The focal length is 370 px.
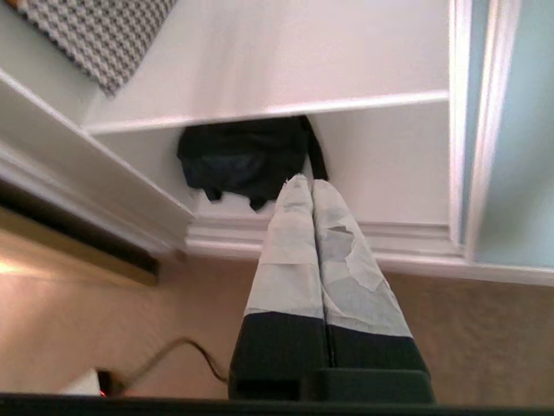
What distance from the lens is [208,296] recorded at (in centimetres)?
113.4

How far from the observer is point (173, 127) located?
1.041 metres

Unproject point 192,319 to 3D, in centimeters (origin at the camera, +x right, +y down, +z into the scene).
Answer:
(-25.8, 34.0, 111.6)

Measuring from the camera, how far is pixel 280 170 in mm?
1018

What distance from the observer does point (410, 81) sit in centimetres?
53.8

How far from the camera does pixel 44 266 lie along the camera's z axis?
3.706 ft

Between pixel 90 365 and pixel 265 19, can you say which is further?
pixel 90 365

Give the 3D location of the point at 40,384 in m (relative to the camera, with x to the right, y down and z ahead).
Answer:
(-0.792, 0.589, 1.207)

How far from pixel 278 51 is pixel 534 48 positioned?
1.434 feet

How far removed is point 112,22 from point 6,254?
746mm

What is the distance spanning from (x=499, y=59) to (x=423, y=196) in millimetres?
635

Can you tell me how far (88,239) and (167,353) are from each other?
16.12 inches

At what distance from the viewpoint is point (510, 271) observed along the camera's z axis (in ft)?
2.720

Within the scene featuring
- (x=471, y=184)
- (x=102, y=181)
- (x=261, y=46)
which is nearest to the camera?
(x=471, y=184)

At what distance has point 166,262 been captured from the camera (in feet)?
4.085

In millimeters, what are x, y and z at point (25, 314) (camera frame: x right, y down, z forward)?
(-950, 400, 1368)

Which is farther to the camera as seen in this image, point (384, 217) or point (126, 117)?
point (384, 217)

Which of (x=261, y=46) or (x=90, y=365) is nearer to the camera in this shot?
(x=261, y=46)

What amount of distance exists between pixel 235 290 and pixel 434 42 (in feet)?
2.732

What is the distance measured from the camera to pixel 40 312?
4.415 feet

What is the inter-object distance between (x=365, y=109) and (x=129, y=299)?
0.976m

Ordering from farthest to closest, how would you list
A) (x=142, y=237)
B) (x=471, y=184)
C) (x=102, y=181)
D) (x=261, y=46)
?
(x=142, y=237)
(x=102, y=181)
(x=261, y=46)
(x=471, y=184)

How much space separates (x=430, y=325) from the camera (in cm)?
89.2
